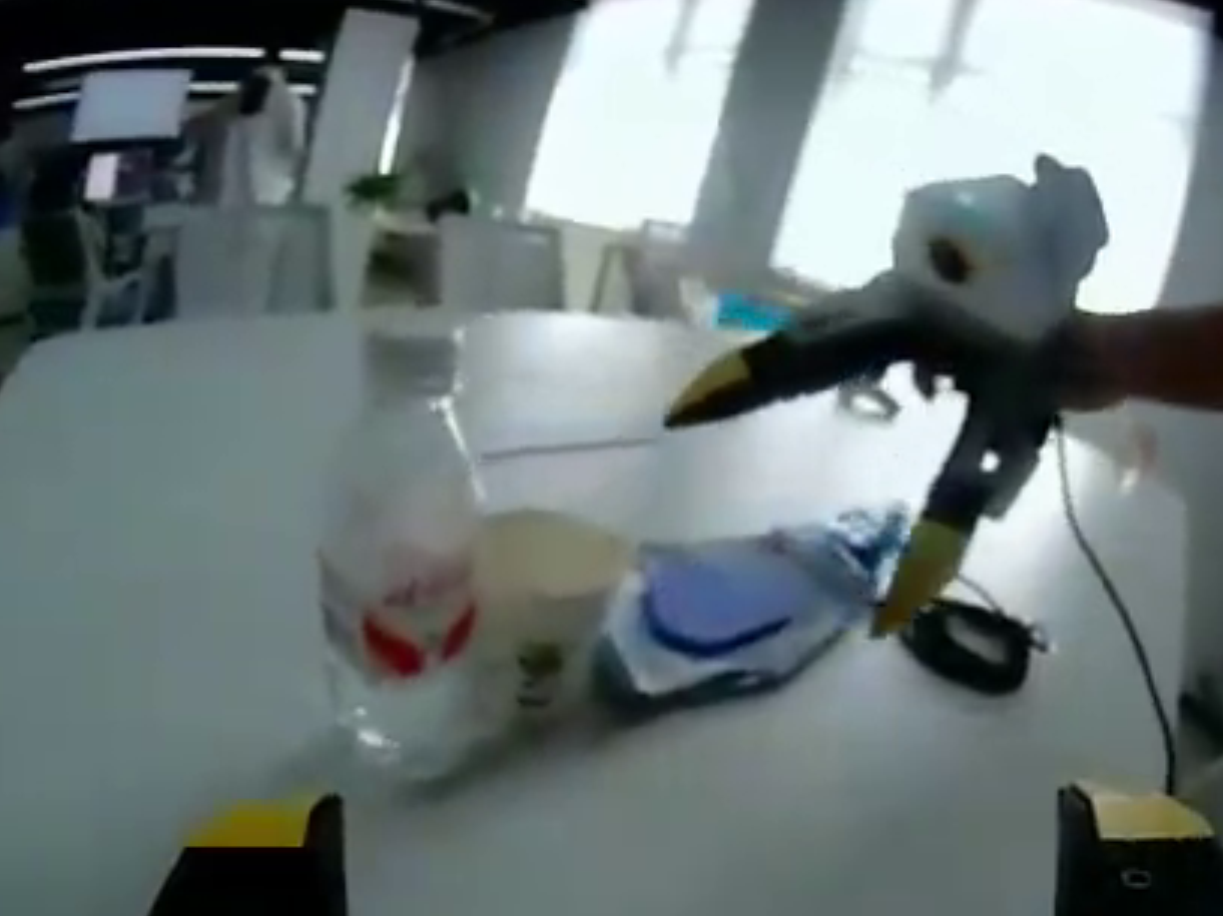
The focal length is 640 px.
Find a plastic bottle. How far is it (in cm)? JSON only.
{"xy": [404, 503], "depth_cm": 18.3}
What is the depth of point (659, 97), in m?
3.12
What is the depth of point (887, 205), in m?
2.47
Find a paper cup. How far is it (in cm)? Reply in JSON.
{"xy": [551, 569], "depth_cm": 26.4}
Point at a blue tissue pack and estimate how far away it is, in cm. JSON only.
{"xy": [719, 617], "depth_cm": 38.4}
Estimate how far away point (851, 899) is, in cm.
23.3
